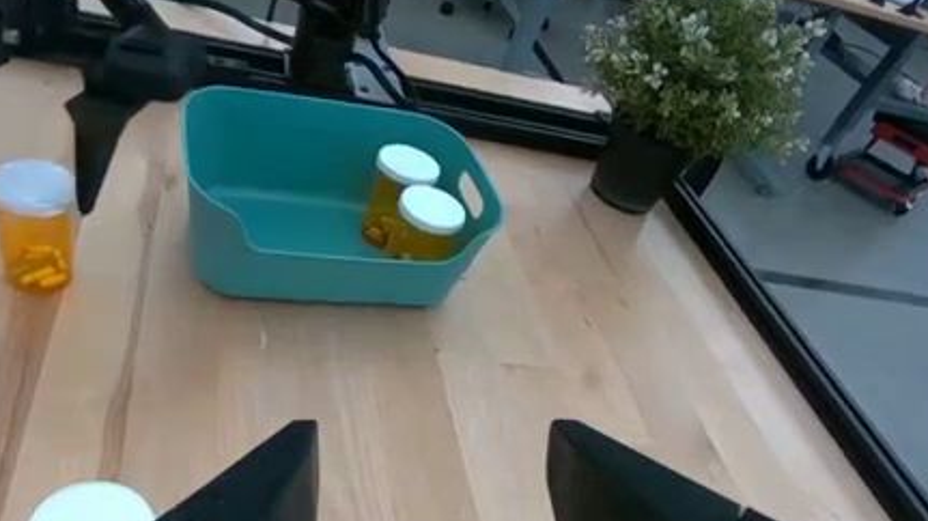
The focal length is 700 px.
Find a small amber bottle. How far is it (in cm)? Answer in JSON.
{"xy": [408, 169], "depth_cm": 47.8}
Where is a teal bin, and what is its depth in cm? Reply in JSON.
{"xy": [283, 149], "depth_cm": 50.7}
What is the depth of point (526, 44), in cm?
288.6
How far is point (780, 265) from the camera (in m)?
2.43
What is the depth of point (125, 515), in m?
0.26
